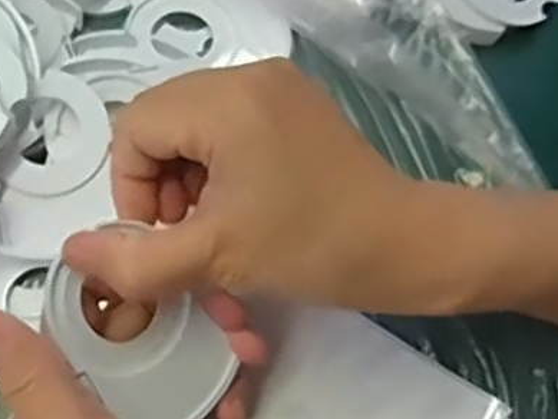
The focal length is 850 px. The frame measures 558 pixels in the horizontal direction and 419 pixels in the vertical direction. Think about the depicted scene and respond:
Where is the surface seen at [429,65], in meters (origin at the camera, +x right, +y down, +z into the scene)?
(0.067, -0.066, 0.395)

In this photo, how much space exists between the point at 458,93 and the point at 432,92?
0.49 inches

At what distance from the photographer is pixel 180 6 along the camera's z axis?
1.319ft

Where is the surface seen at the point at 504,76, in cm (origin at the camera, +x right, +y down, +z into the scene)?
(10.4, -6.3, 41.3)

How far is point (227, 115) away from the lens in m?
0.265

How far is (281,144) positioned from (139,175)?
0.055m

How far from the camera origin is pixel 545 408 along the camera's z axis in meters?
0.343

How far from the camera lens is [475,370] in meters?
0.353

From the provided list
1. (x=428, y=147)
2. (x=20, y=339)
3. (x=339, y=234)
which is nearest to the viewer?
(x=20, y=339)

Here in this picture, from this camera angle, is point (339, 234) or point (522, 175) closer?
point (339, 234)

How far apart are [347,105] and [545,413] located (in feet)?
0.495

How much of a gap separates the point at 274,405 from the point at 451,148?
13.6cm

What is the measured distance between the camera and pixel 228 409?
311mm

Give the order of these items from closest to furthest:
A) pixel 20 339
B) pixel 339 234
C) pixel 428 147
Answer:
1. pixel 20 339
2. pixel 339 234
3. pixel 428 147

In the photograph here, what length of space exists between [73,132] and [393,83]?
14.5cm

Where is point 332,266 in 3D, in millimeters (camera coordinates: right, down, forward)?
(16, 18, 278)

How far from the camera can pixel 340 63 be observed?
1.288 ft

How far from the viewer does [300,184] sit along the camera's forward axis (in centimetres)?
26.9

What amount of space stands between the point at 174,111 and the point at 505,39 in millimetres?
209

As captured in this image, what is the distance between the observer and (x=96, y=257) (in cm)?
27.2

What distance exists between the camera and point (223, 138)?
0.267 m

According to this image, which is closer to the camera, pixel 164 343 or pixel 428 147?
pixel 164 343

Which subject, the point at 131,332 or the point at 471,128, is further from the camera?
the point at 471,128
